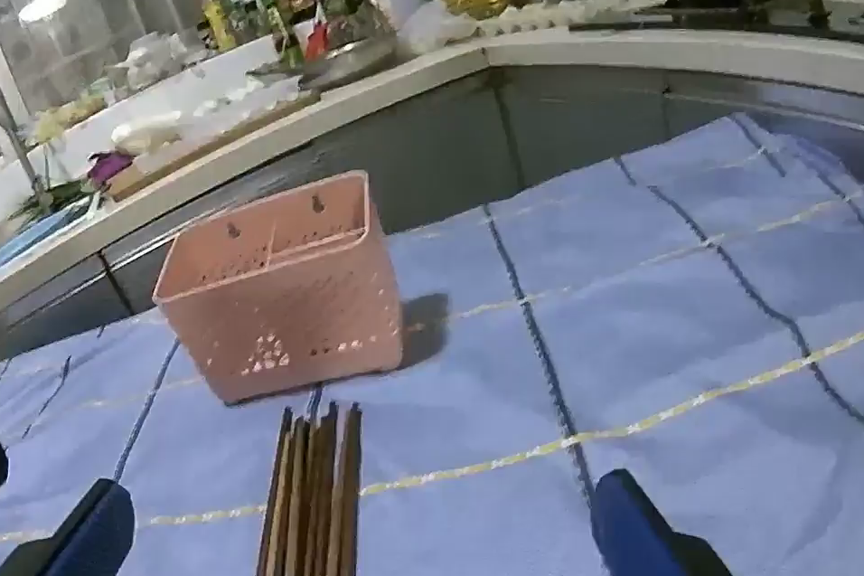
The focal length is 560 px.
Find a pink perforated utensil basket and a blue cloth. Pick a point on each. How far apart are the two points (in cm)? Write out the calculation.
Pink perforated utensil basket: at (280, 292), depth ~ 36.7 cm
Blue cloth: at (722, 263), depth ~ 35.3 cm
Gap across the image ~ 32.8 cm
Depth gap = 36.7 - 35.3 = 1.4 cm
Straight-line distance = sqrt(gap across the image**2 + depth gap**2) = sqrt(32.8**2 + 1.4**2) = 32.8 cm
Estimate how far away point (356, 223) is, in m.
0.432
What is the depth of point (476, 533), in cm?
26.9
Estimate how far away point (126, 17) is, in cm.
126.6
